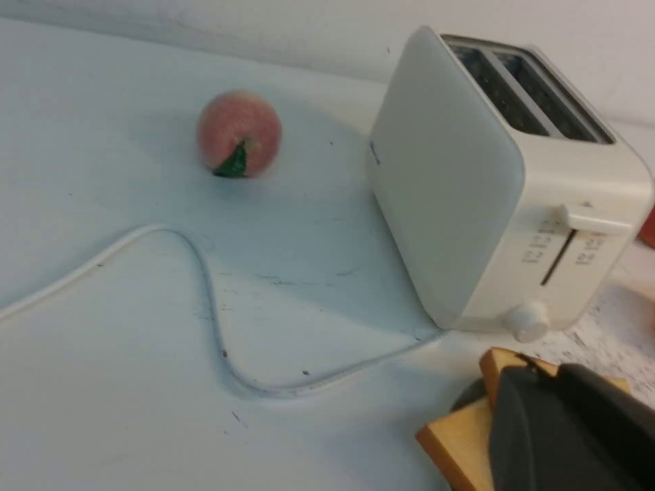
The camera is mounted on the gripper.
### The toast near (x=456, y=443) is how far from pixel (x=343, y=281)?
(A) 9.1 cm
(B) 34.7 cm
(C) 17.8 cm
C

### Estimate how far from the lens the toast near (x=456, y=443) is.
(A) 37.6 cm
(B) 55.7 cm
A

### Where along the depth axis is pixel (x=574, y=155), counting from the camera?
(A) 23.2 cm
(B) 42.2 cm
B

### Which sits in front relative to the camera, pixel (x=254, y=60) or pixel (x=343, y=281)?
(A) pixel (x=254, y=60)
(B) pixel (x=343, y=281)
B

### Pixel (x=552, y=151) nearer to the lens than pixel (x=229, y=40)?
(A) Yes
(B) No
A

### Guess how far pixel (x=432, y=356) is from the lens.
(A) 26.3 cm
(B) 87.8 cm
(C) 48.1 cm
C

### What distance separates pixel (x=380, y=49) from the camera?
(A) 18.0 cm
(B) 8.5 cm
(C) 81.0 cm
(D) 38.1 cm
C

